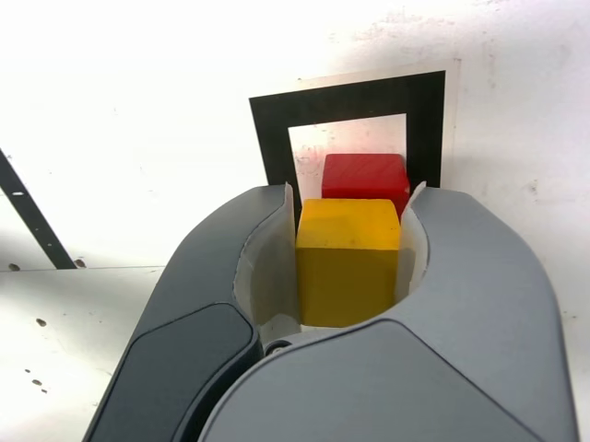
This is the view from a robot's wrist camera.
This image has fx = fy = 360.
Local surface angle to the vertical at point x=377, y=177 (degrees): 1
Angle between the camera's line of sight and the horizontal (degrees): 56
